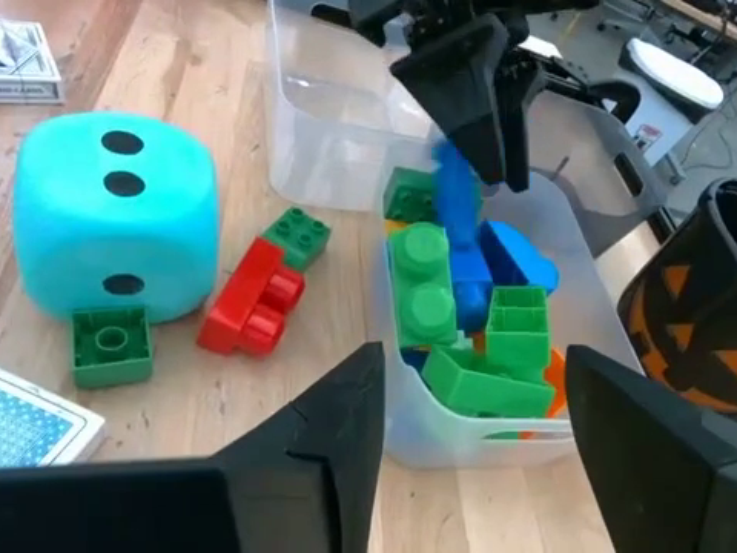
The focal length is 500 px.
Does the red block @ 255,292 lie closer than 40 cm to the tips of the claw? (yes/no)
Yes.
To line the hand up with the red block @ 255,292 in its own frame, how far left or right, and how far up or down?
Left: 10.8 cm; down: 4.5 cm.
